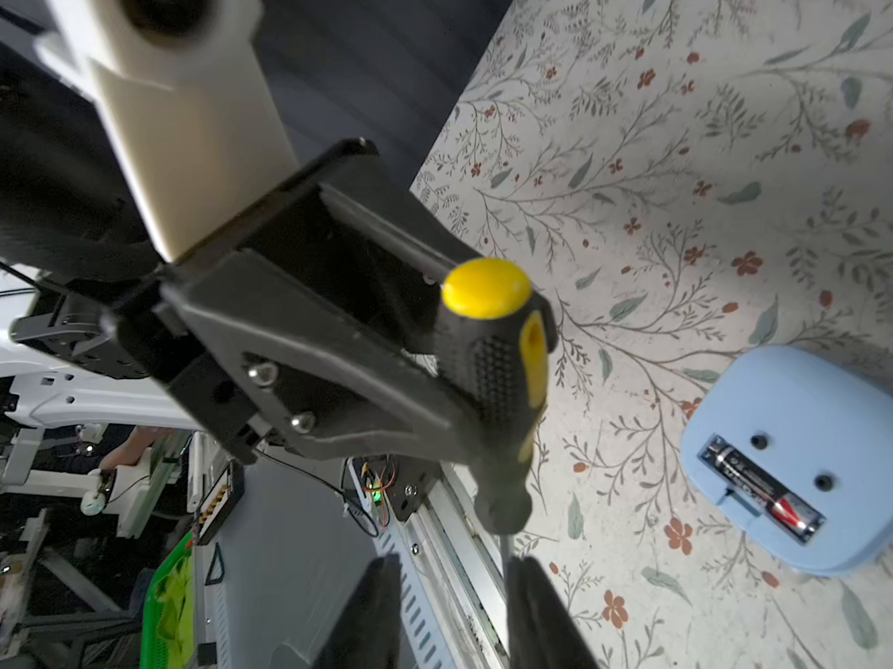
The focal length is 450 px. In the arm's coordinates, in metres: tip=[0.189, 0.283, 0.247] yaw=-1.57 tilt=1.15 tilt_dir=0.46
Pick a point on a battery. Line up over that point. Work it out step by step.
Battery: at (787, 508)
Going straight down, the gripper lands at: (770, 582)
Offset right in the picture ~ 0.025 m
Offset up in the picture ~ 0.030 m
Picture right, in the arm's axes = (cos(yaw), sin(yaw)) = (cos(-1.57), sin(-1.57)) = (0.001, -1.000)
Picture up, in the arm's axes = (-sin(yaw), cos(yaw)) = (1.000, 0.001)
Move = offset right * picture right + offset up * picture up = 0.025 * (0.001, -1.000) + 0.030 * (1.000, 0.001) = (0.030, -0.025) m
New position = tip + move = (0.189, 0.283) + (0.030, -0.025) = (0.219, 0.258) m
Distance to move = sqrt(0.030**2 + (-0.025)**2) = 0.039 m
Lined up to begin with (within 0.02 m)? 0.039 >= 0.02, so no
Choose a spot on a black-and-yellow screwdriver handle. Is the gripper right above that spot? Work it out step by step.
Black-and-yellow screwdriver handle: at (497, 332)
Going straight down, the gripper lands at: (770, 582)
Offset right in the picture ~ 0.025 m (measured parallel to the ground, though from here the point appears left of the landing spot)
Offset up in the picture ~ 0.040 m
Picture right, in the arm's axes = (cos(yaw), sin(yaw)) = (cos(-1.57), sin(-1.57)) = (0.001, -1.000)
Picture up, in the arm's axes = (-sin(yaw), cos(yaw)) = (1.000, 0.001)
Move = offset right * picture right + offset up * picture up = 0.025 * (0.001, -1.000) + 0.040 * (1.000, 0.001) = (0.040, -0.025) m
New position = tip + move = (0.189, 0.283) + (0.040, -0.025) = (0.229, 0.258) m
Distance to move = sqrt(0.040**2 + (-0.025)**2) = 0.047 m
Lined up (within 0.02 m)? 0.047 >= 0.02, so no
